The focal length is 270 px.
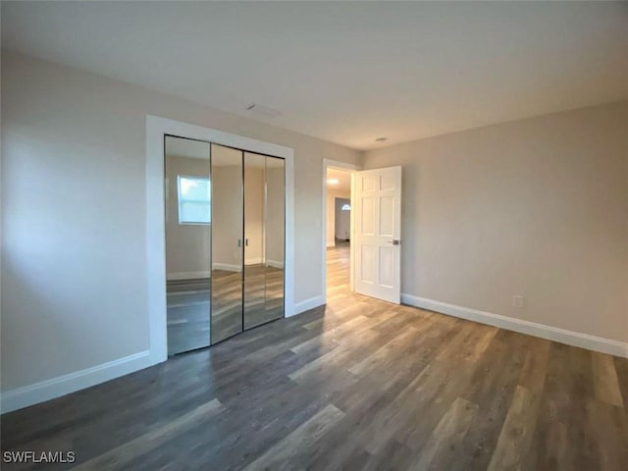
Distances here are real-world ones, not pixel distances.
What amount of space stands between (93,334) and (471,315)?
410cm

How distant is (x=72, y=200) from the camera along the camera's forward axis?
2.06 metres

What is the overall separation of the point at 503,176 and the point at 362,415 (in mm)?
3116

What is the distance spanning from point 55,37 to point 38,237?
1.32m

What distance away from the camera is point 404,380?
7.52 ft

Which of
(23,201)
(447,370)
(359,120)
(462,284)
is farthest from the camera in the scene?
(462,284)

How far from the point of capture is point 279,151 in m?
3.41

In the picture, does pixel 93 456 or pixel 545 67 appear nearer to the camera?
pixel 93 456

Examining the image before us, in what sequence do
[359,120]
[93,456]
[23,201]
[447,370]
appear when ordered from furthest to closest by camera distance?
[359,120], [447,370], [23,201], [93,456]

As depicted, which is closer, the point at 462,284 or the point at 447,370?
the point at 447,370

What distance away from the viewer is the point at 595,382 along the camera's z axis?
228 centimetres

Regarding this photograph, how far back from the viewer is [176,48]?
71.2 inches

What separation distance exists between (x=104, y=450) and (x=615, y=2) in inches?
145

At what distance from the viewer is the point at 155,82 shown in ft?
7.47

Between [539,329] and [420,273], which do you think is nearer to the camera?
[539,329]

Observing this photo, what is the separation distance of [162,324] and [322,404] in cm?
163

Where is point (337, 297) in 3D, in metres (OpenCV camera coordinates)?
(0.38, 1.03, 4.50)

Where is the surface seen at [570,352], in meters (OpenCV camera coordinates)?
(2.61, 1.19, 2.77)

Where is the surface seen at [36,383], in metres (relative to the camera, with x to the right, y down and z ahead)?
(-2.01, 1.07, 1.98)

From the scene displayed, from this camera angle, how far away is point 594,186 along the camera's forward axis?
2.77 metres

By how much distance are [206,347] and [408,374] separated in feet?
6.55

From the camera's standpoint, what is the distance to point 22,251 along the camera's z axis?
6.20ft

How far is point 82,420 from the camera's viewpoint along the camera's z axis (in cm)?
183
